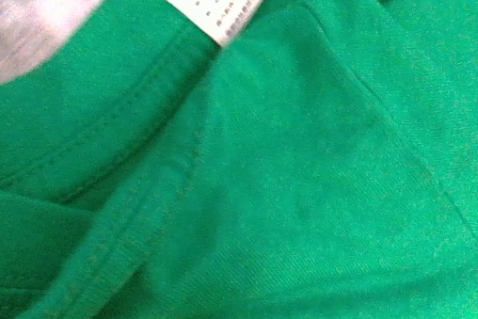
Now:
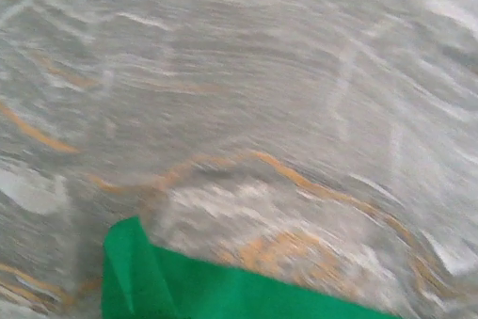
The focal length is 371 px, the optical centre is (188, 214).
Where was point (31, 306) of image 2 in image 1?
out of view
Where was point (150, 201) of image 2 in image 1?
out of view
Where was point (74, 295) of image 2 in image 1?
out of view
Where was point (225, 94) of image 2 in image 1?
out of view
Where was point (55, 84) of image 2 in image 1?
out of view
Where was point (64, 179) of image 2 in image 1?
out of view
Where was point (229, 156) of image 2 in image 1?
out of view
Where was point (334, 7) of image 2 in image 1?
out of view
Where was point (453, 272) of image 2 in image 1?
out of view
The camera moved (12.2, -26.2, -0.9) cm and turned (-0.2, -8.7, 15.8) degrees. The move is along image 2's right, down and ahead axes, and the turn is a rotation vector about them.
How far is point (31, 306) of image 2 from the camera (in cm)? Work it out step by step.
In image 1: out of view, so can't triangulate
Estimated depth ≈ 11.5 cm
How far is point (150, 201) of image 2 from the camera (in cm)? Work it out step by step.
In image 1: out of view, so can't triangulate
Estimated depth ≈ 12.2 cm
